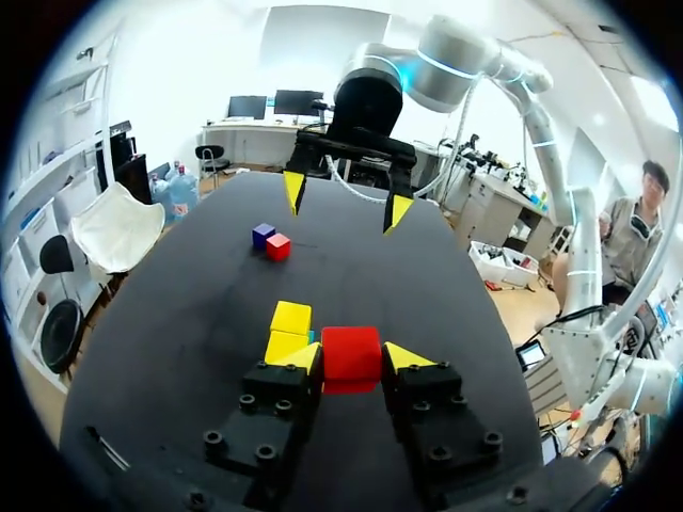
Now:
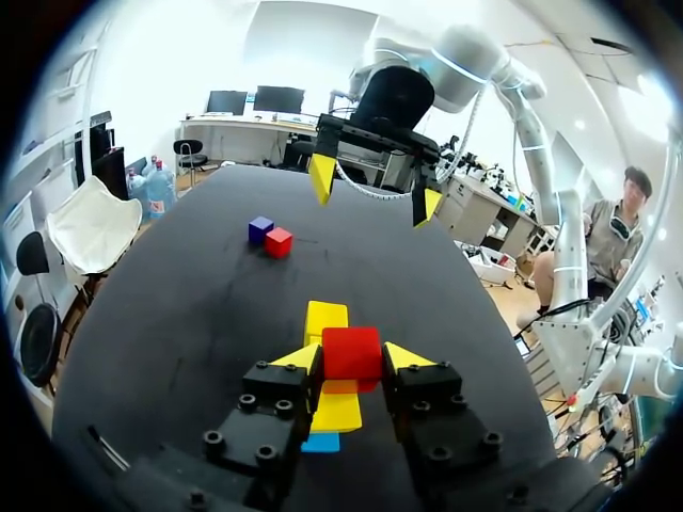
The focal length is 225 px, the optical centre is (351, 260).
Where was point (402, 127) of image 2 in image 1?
[378, 134]
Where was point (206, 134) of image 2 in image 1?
[228, 139]
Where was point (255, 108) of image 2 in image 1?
[276, 112]
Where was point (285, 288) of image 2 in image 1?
[279, 290]
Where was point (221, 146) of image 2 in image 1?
[244, 150]
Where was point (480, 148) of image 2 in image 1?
[502, 147]
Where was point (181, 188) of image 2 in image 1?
[205, 191]
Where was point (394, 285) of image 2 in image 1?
[387, 289]
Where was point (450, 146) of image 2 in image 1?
[471, 145]
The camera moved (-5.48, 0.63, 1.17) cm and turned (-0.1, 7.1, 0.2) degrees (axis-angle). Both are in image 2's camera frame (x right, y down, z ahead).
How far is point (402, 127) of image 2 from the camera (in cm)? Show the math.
Same point in image 1: (378, 134)
Lens distortion: too large to triangulate
Depth by eye: about 21.0 cm
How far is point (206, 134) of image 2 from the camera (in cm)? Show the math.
Same point in image 1: (228, 139)
Lens distortion: too large to triangulate
Depth by eye: about 239.6 cm
